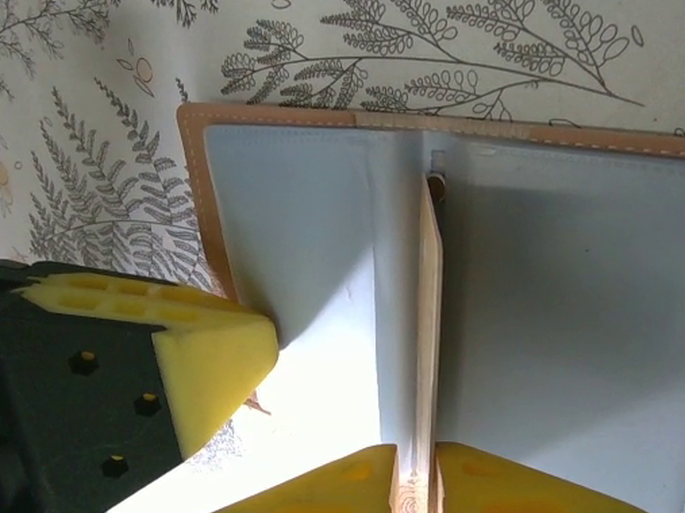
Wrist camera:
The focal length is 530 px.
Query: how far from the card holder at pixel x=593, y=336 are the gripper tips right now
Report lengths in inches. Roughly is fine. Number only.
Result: 2
